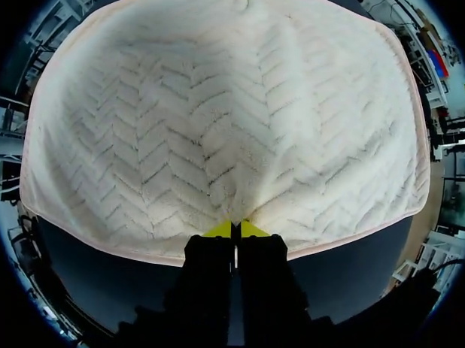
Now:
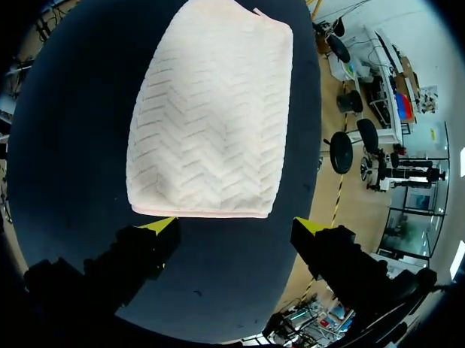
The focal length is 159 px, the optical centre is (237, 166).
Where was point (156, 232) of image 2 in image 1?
on the gripper
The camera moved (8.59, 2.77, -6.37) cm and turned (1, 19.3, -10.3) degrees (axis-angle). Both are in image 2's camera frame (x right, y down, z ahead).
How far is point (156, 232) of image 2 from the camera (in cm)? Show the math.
Same point in image 1: it moves with the camera, so can't triangulate
Depth ≈ 7.4 cm
